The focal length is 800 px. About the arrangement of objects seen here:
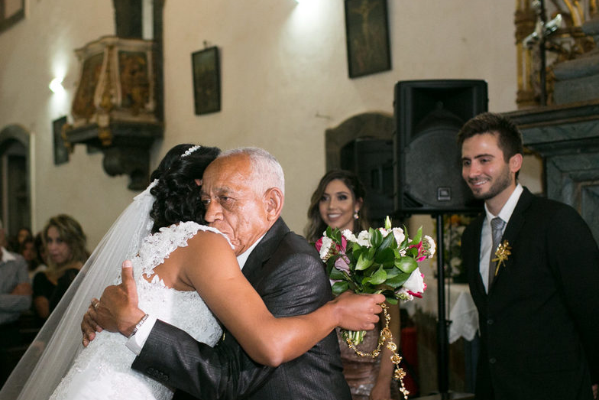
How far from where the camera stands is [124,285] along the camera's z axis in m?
2.08

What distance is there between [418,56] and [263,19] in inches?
98.1

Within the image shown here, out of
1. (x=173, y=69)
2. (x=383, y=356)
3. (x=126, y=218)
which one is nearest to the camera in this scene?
(x=126, y=218)

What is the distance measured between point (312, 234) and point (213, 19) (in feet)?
20.3

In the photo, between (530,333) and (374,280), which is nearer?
(374,280)

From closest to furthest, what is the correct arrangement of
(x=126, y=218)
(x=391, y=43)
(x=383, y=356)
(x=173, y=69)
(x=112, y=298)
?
(x=112, y=298), (x=126, y=218), (x=383, y=356), (x=391, y=43), (x=173, y=69)

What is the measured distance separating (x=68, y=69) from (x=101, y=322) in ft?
39.0

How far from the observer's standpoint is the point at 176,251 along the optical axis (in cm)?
208

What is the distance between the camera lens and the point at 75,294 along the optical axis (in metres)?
2.74

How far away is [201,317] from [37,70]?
13285mm

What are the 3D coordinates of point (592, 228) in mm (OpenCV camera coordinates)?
(1410, 139, 3983)

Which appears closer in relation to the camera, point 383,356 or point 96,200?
point 383,356

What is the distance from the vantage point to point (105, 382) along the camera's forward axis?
2081 millimetres

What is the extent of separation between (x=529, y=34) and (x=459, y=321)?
2.09 metres

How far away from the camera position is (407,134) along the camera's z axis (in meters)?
4.25

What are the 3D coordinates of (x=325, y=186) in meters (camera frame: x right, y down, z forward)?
(0.13, -0.07, 4.14)

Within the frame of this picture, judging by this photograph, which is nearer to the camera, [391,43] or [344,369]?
[344,369]

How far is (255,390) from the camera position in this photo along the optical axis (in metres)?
2.06

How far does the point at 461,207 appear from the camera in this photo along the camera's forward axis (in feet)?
13.8

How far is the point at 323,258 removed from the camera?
2536mm

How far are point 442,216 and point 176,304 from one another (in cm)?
255

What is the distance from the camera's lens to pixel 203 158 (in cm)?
237

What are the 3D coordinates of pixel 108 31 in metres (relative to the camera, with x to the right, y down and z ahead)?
(-2.84, -2.51, 11.96)
